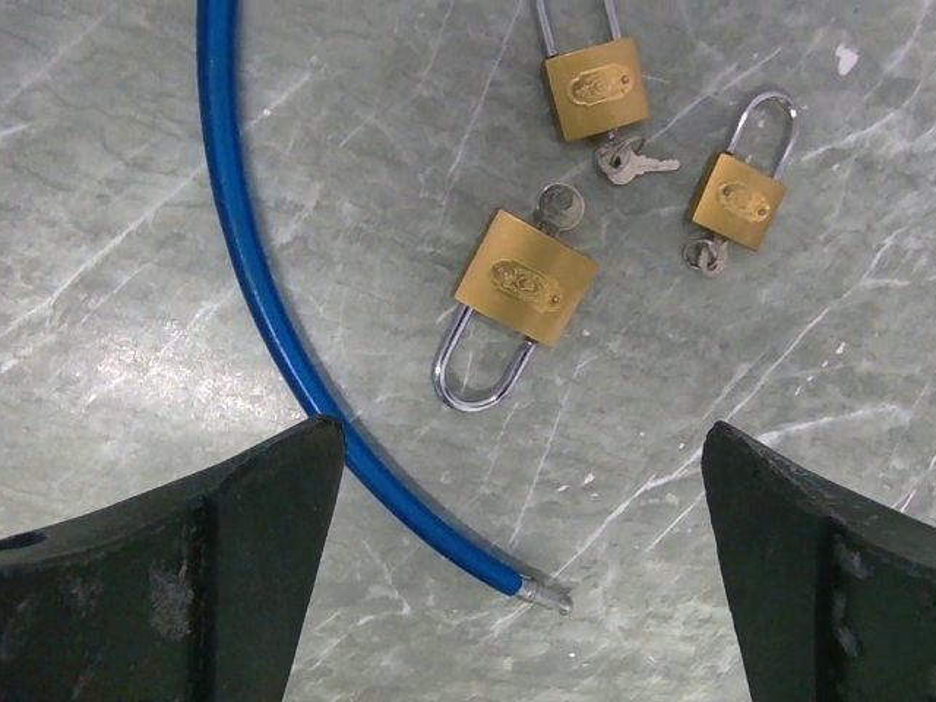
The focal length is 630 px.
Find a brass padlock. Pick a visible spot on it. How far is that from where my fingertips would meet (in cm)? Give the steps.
Where the fingertips would meet: pixel (520, 429), depth ≈ 14.9 cm
Brass padlock: pixel (593, 76), depth ≈ 23.9 cm
Ahead = object depth - fingertip depth = 23.9 - 14.9 = 9.0 cm
Right of the fingertips ≈ 2.4 cm
Down from the fingertips ≈ -12.3 cm
Distance = √(ahead² + right² + down²) = √(9.0² + 2.4² + (-12.3)²) = 15.4 cm
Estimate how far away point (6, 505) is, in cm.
23.9
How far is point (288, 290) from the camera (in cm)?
24.4
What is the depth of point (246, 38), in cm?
21.7
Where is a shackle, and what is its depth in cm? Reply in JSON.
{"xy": [614, 32], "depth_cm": 24.7}
